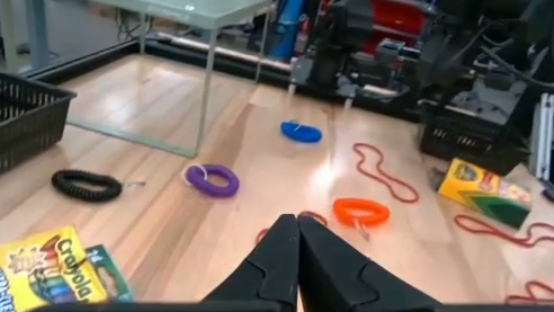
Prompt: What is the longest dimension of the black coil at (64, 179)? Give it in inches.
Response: Looks like 2.4 inches.

